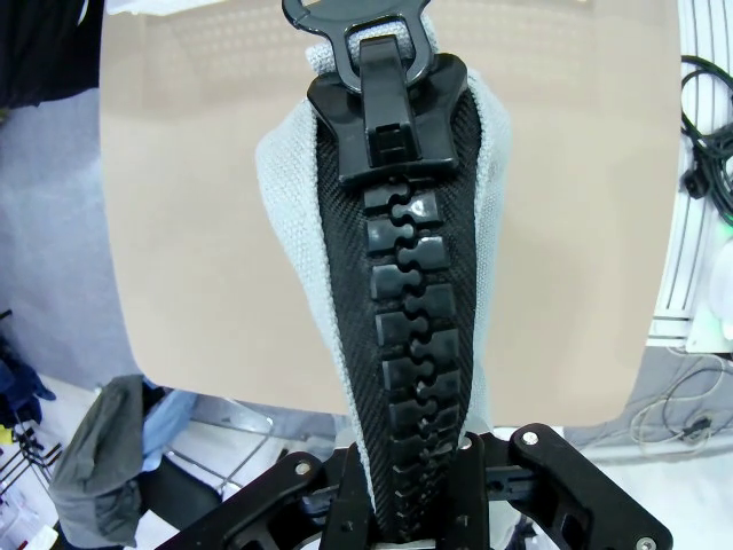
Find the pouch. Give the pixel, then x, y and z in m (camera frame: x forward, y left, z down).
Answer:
(481, 229), at (0.082, -0.023, -0.011)

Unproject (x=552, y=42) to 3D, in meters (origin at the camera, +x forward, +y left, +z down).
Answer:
(0.289, -0.158, -0.203)

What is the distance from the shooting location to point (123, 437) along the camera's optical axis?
127.2 centimetres

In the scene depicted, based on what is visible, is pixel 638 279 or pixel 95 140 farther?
pixel 95 140

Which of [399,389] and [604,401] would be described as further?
[604,401]

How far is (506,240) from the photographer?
355mm

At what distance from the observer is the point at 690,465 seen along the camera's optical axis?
128.3 centimetres

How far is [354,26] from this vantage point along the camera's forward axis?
90 millimetres

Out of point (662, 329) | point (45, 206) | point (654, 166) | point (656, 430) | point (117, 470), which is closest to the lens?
point (654, 166)

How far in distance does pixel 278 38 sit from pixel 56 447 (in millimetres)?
3159

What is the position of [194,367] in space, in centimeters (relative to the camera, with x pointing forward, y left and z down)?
(45.9, 20.7, 10.2)

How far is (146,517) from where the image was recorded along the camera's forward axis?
170.0 centimetres

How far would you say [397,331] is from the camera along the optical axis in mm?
76

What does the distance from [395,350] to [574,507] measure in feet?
0.187

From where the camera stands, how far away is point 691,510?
3.677 ft

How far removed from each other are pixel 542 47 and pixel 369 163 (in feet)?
1.036

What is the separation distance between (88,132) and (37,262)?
31.31 inches

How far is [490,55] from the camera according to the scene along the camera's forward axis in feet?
0.993
